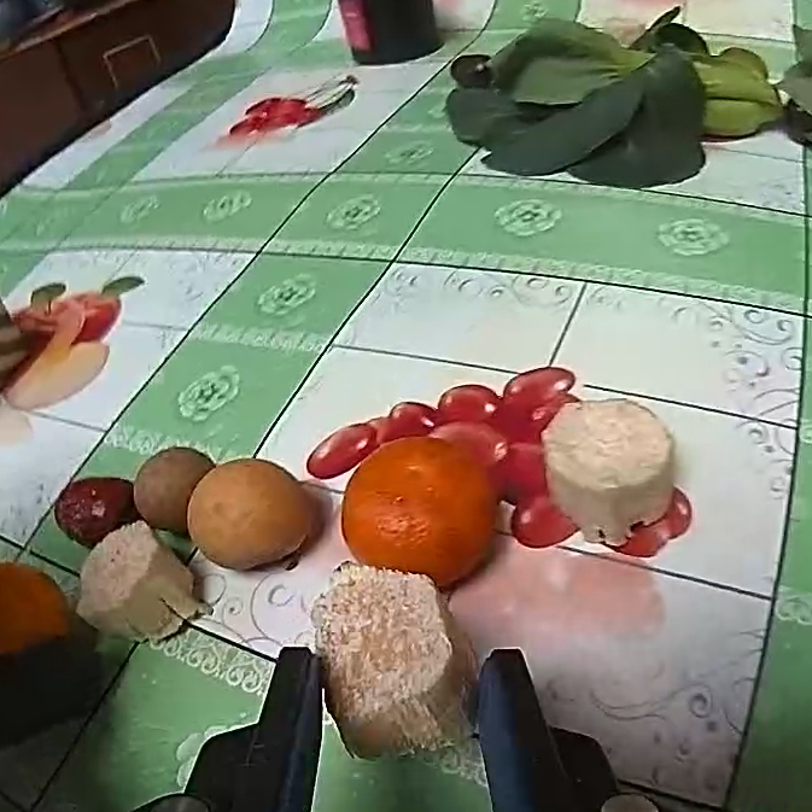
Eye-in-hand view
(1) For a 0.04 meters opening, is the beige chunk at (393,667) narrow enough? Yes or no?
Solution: yes
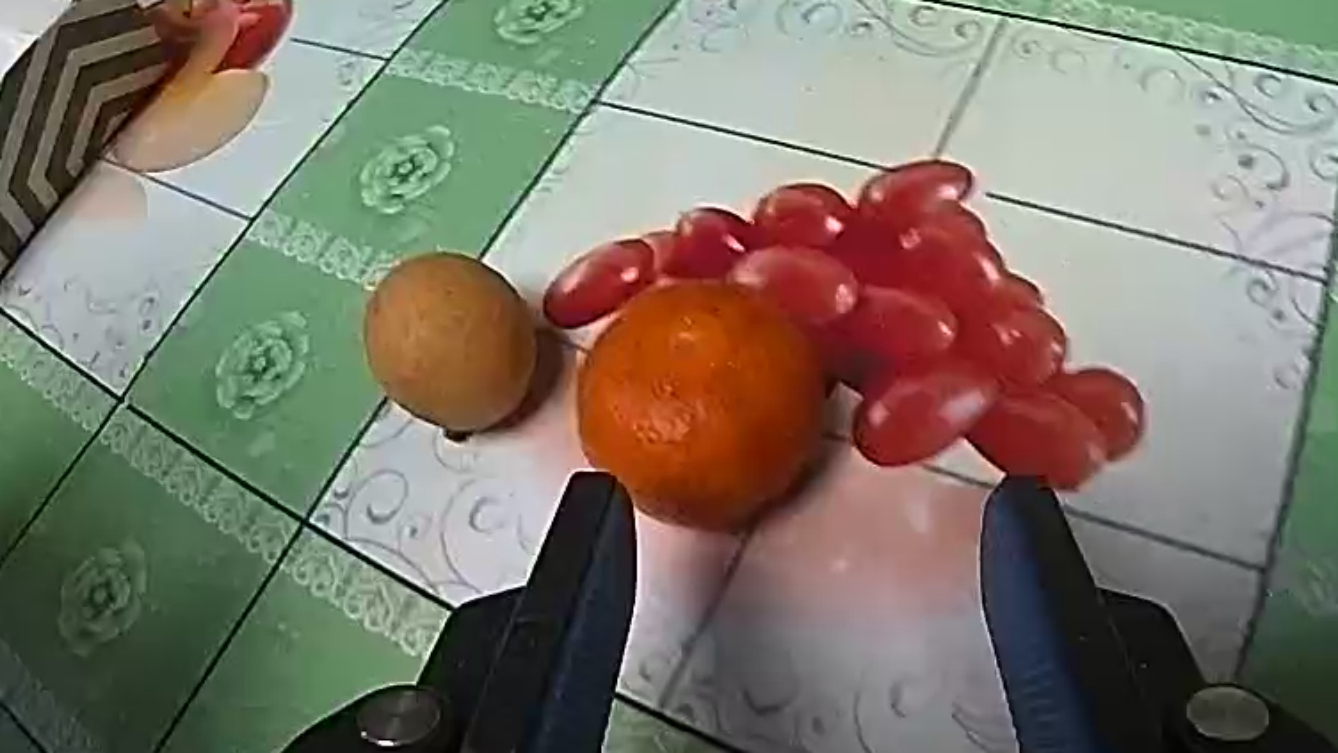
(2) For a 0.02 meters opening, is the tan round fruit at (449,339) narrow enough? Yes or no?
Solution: no
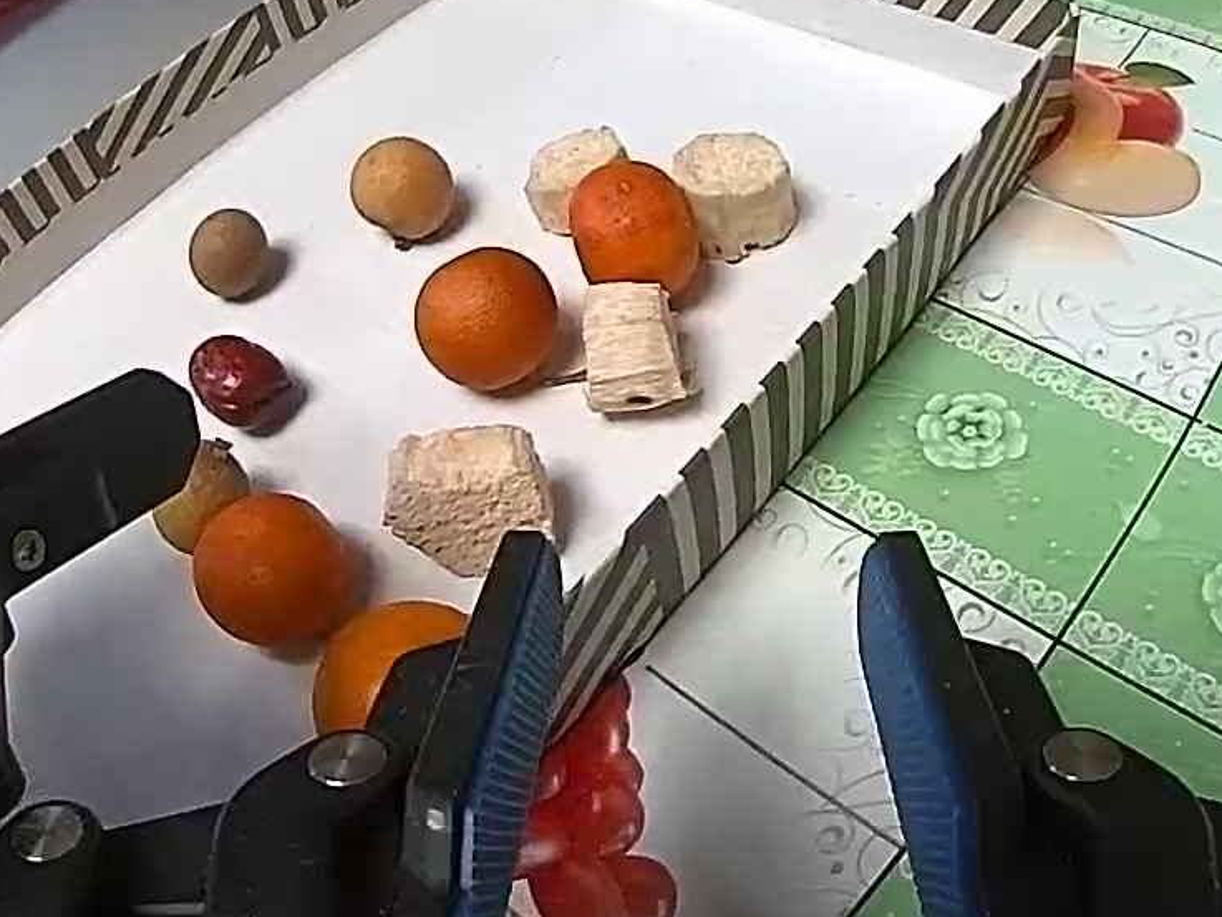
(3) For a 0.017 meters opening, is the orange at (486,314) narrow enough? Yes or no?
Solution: no
